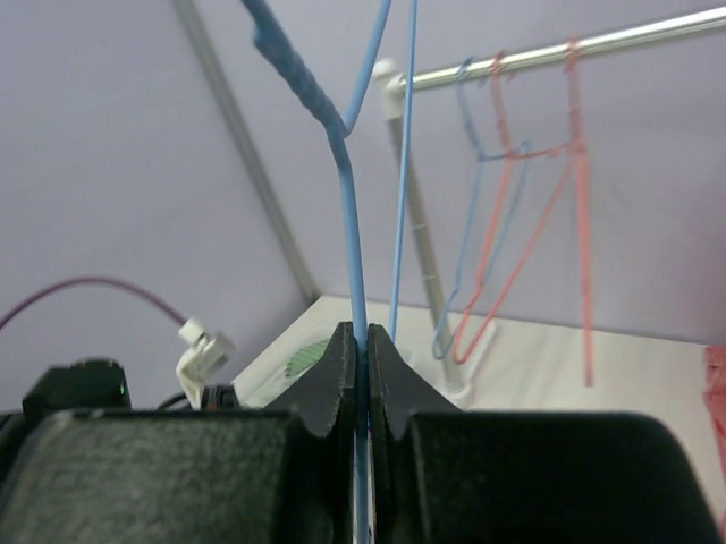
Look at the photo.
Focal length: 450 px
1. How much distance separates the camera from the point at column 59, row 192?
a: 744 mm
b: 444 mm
a
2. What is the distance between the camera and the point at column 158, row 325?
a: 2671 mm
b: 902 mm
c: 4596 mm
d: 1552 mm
b
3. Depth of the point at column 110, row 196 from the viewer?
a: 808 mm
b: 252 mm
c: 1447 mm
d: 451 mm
a
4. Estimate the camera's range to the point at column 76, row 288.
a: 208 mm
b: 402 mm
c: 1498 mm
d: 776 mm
d
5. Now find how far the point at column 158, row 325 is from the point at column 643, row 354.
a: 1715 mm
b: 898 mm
b
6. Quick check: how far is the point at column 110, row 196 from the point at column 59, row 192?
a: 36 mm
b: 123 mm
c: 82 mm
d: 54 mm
c
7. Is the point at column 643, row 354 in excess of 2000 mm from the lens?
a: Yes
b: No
b
